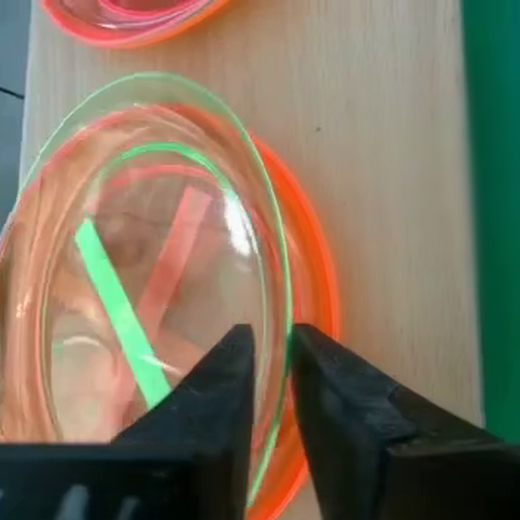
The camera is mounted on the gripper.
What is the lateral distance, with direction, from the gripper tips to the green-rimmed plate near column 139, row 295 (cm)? 4 cm left
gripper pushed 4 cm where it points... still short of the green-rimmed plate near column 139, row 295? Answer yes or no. yes
